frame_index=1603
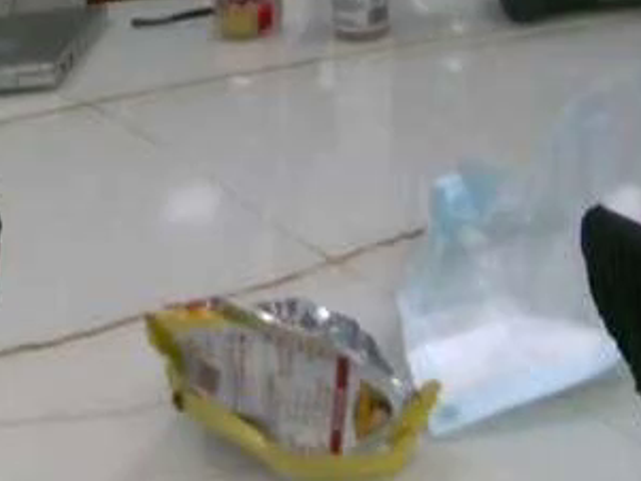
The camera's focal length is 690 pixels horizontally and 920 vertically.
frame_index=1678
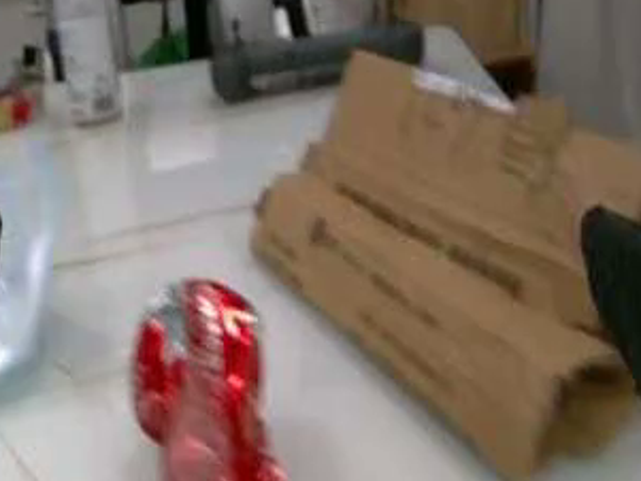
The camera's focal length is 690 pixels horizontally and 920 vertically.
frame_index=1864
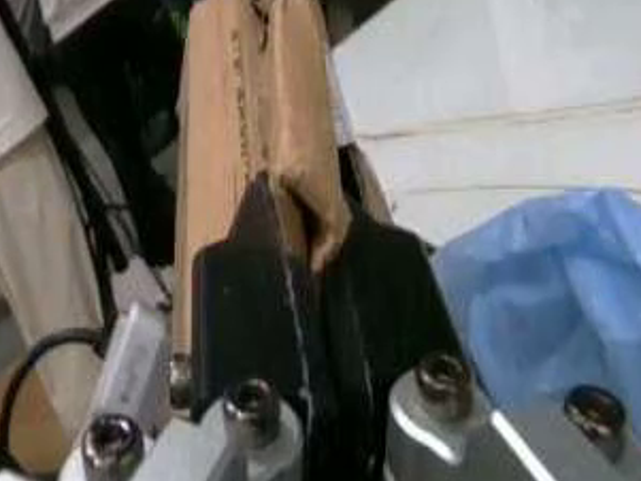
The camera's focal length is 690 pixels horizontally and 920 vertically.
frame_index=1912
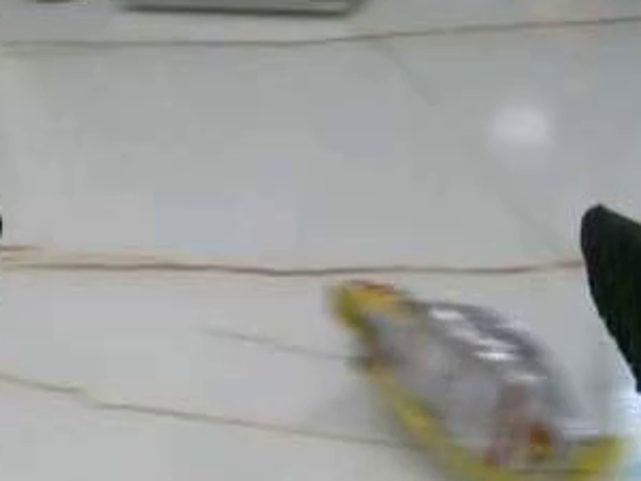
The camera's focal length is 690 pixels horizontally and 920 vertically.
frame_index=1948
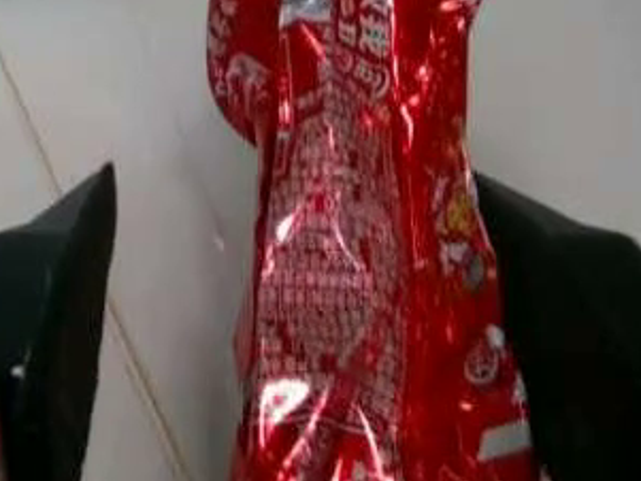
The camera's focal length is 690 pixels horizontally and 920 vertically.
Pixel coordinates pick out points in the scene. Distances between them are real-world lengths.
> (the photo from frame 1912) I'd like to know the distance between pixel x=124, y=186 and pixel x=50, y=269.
Roughly 8.3 centimeters in a straight line.
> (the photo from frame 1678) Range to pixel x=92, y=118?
Estimated at 67.8 centimeters.
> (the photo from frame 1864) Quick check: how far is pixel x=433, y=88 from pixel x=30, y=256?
I get 88.6 centimeters.
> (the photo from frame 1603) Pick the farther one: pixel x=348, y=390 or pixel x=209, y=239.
Pixel x=209, y=239, by depth.
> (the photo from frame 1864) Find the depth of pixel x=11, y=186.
It's roughly 121.3 centimeters from the lens.
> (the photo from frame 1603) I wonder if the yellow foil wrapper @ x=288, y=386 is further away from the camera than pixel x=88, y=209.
Nope.
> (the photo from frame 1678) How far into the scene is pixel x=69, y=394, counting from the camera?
Roughly 32.5 centimeters.
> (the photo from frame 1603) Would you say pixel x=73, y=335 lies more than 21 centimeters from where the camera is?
Yep.
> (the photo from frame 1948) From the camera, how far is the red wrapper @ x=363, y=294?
I'd estimate 11.0 centimeters.
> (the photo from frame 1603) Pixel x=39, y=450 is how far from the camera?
It's about 28.1 centimeters away.
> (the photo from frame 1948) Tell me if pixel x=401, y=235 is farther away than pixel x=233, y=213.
Nope.
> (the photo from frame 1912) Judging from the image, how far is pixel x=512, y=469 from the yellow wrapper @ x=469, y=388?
Straight line: 2.6 centimeters.
